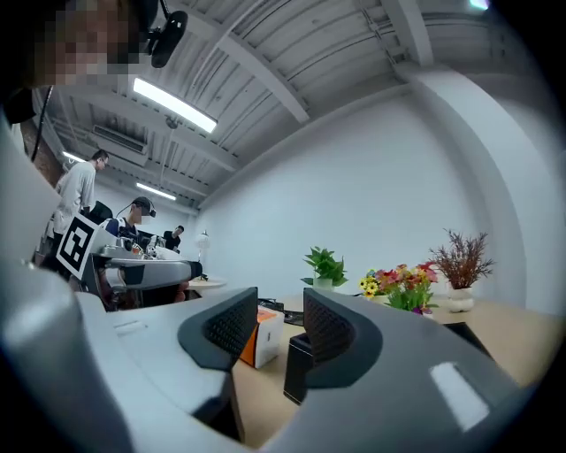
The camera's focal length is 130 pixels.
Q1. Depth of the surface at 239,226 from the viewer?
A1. 2.068m.

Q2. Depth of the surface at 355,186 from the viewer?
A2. 1.021m.

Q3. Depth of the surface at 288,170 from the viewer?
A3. 1.588m.

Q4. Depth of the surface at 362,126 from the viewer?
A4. 1.035m.

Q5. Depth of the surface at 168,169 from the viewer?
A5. 2.515m.

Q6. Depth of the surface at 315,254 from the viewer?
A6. 0.678m.

